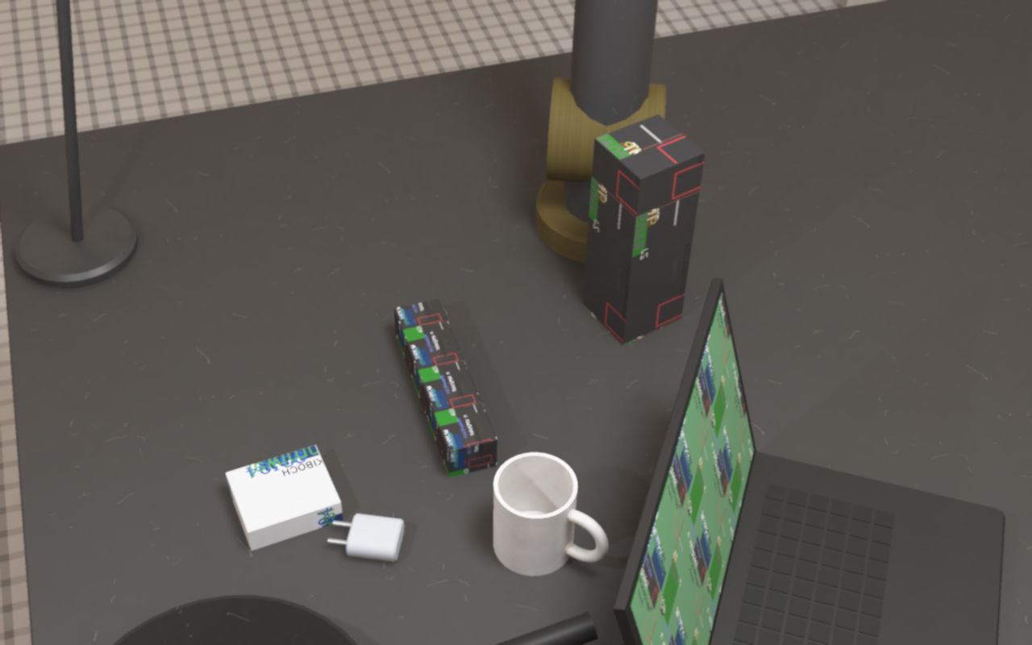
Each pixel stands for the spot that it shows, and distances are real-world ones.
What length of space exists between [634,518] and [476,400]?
7.04 inches

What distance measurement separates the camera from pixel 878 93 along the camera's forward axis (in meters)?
1.663

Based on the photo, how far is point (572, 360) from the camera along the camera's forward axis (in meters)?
1.327

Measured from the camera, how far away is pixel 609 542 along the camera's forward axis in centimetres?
117.2

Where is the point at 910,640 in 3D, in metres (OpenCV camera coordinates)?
(0.318, 0.256, 1.093)

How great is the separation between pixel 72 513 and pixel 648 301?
0.565 m

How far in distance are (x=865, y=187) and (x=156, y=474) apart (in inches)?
32.83

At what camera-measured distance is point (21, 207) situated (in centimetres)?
147.8

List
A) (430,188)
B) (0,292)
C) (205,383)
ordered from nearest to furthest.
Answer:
(205,383) → (430,188) → (0,292)

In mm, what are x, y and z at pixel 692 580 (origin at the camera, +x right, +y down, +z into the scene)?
(135, 196, 1032)

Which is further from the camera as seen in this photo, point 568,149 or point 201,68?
point 201,68

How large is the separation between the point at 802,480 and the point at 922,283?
0.323m

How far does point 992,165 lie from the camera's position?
1.564 meters

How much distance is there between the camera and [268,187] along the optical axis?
1.511 meters

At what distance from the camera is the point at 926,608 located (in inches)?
43.89

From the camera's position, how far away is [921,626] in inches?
43.39

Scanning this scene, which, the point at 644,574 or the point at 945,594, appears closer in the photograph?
the point at 644,574

